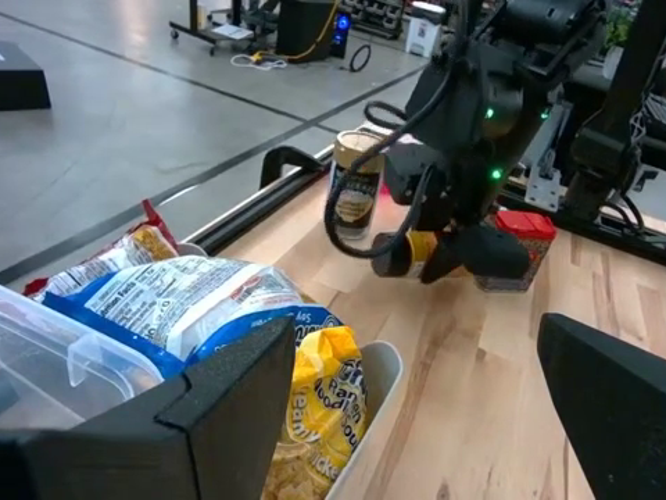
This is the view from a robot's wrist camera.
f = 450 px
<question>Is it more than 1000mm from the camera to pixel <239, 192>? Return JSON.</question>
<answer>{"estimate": true}</answer>
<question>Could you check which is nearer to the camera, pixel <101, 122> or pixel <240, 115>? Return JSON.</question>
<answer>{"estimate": "pixel <101, 122>"}</answer>
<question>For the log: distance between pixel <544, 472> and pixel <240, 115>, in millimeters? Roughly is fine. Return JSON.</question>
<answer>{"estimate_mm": 2956}</answer>
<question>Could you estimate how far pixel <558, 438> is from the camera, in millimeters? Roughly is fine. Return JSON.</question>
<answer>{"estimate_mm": 338}</answer>
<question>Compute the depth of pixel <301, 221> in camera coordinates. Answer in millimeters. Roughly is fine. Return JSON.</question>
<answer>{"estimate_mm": 545}</answer>
